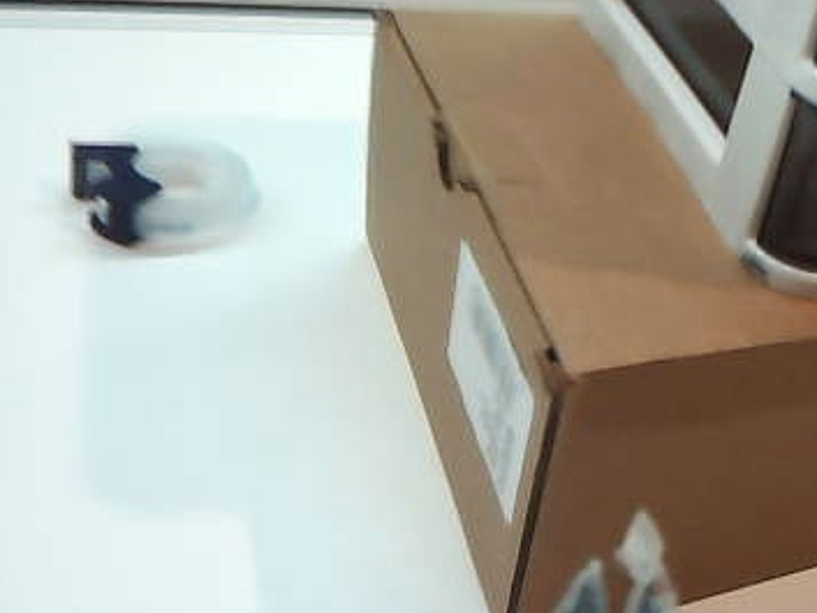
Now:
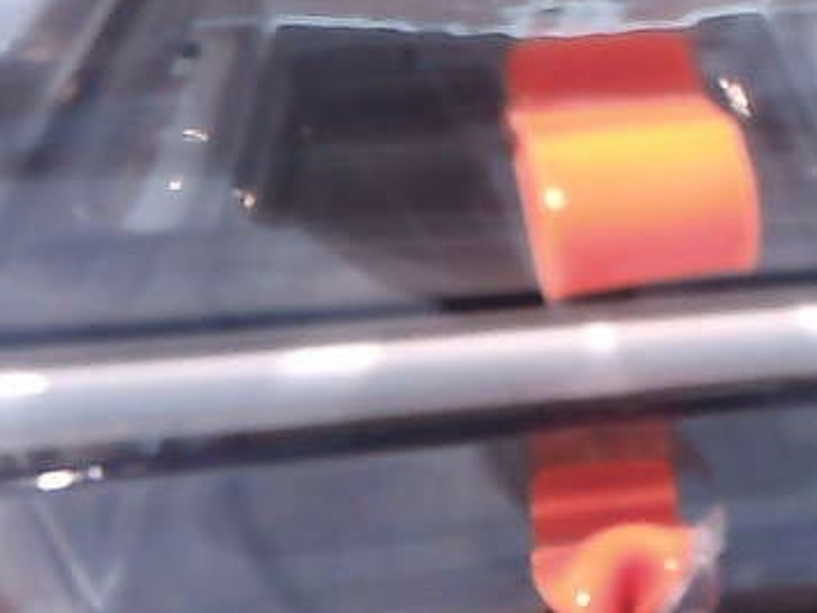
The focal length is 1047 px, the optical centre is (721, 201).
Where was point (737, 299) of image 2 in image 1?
out of view
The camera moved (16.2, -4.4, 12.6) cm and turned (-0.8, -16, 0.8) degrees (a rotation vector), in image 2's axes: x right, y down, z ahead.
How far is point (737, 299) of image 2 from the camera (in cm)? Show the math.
Match in image 1: out of view, so can't triangulate
Depth by eye: about 10.4 cm
